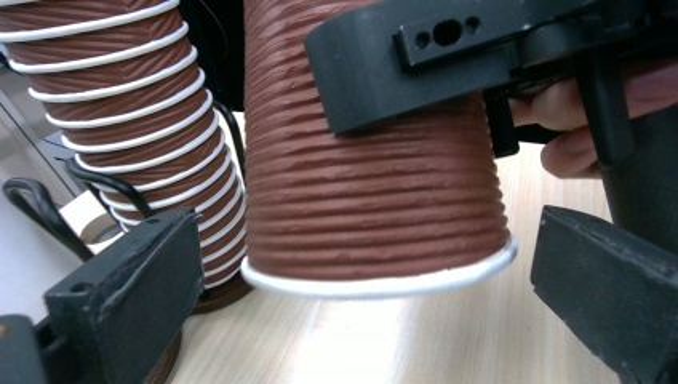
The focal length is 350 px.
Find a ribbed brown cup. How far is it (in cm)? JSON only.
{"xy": [374, 204], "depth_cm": 7.0}
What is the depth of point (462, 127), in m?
0.075
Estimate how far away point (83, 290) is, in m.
0.065
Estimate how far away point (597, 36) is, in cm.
6.1
